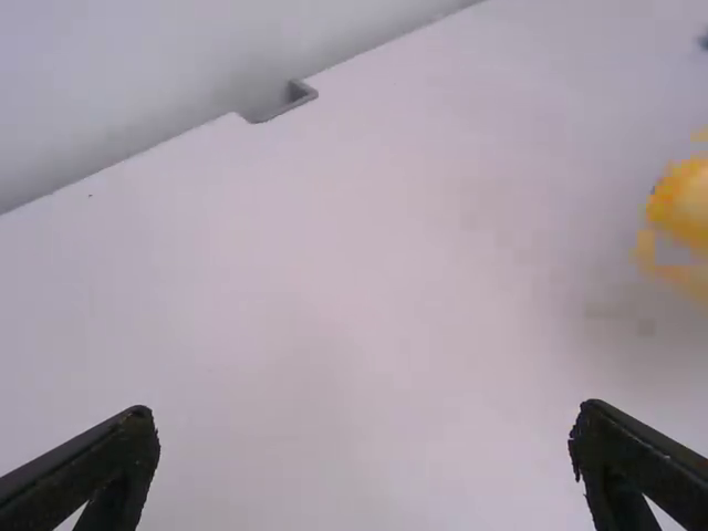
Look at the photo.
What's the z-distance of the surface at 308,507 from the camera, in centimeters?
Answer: 16.9 cm
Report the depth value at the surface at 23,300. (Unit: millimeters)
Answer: 230 mm
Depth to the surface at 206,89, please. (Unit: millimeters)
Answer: 344 mm
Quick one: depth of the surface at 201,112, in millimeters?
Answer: 352 mm
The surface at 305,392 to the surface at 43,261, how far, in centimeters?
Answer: 17.7 cm
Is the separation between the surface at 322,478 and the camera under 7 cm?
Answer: no
